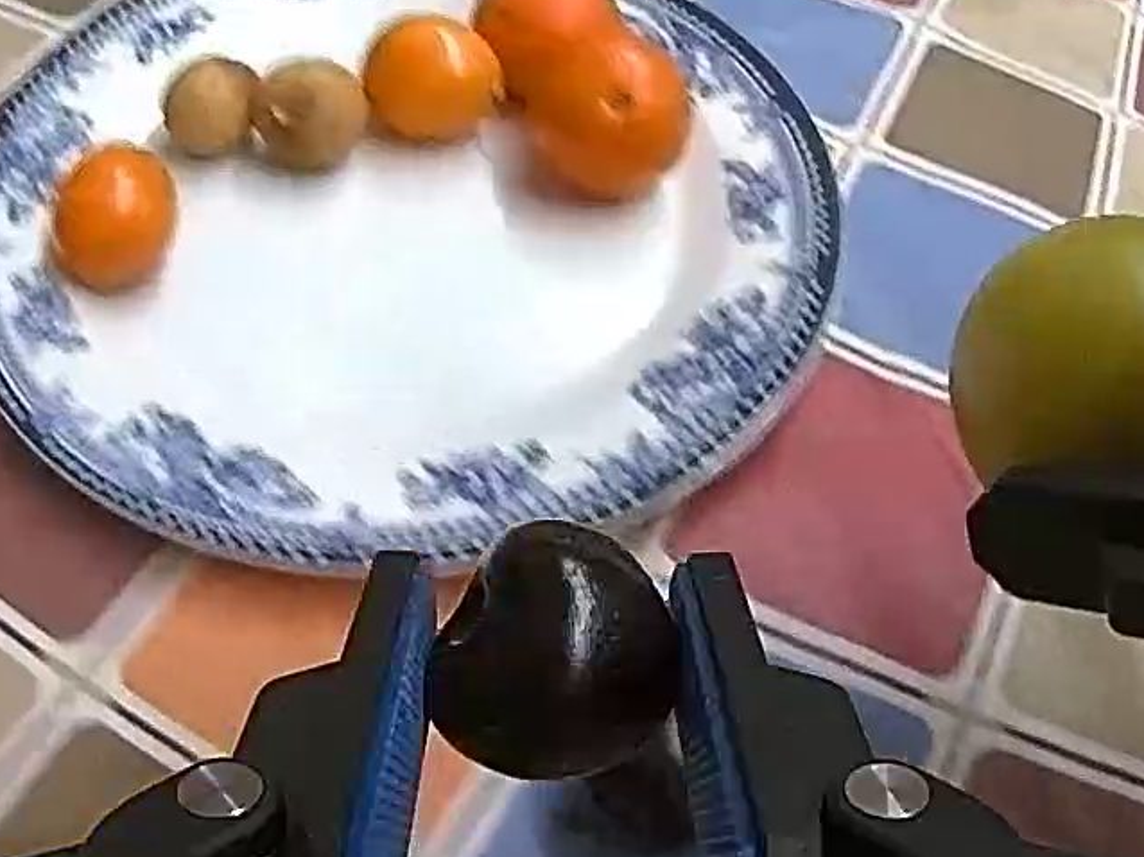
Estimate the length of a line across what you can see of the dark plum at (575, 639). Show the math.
Real size ≈ 2.7 cm
Endpoints: (499, 771), (627, 551)
Size in pixels = √((627 - 499)² + (771 - 551)²) = 255 px
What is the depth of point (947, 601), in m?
0.21
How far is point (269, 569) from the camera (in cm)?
20.8
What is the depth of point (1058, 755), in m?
0.19
